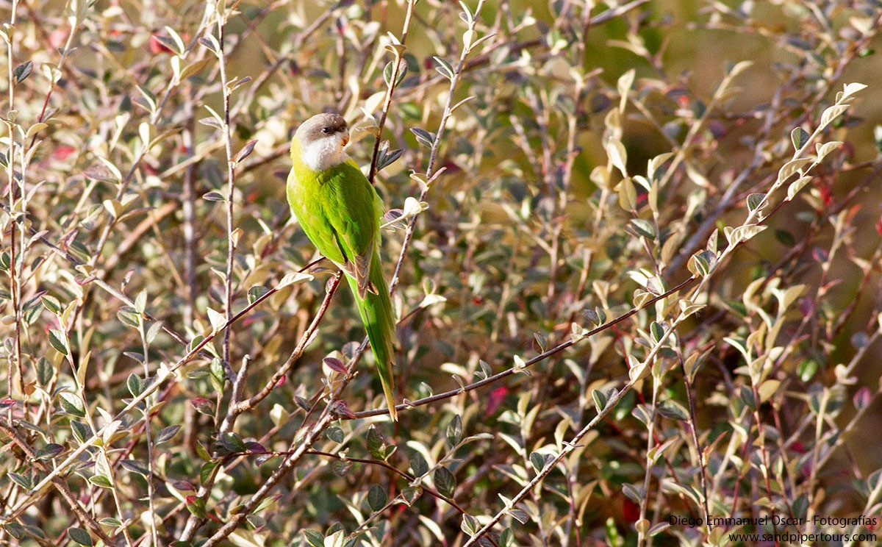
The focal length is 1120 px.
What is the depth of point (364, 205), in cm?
68.5
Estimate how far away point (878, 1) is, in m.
0.827
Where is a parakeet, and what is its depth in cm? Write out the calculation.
Position in the image: (345, 228)
Edge pixels: (309, 119), (396, 418)
Span in pixels = √((396 − 309)² + (418 − 119)²) = 311 px
Actual span ≈ 19.0 cm
Distance = focal length × actual span ÷ span in pixels = 1120 × 19.0 ÷ 311 = 68.4 cm
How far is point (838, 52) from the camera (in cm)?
86.4
